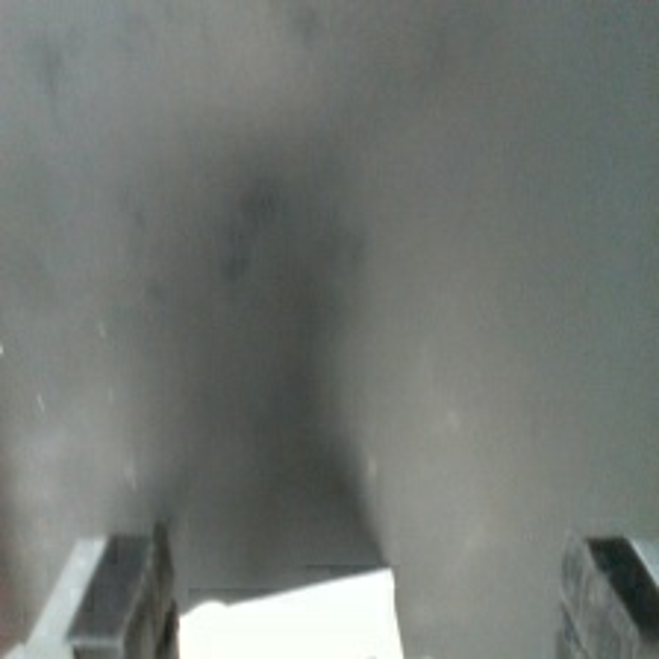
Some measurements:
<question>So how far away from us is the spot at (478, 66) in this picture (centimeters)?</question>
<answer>13.1</answer>
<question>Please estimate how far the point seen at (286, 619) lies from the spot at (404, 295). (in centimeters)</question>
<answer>7.6</answer>
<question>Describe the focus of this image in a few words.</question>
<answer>Blurry and low in detail</answer>
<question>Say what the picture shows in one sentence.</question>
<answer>A bright white, angular object sits at the bottom edge between two dark gripper fingers, in front of a plain grey surface with a dark shadow on it.</answer>
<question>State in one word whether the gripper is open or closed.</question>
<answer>Open</answer>
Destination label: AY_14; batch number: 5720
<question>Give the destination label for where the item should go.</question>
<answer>AY_14</answer>
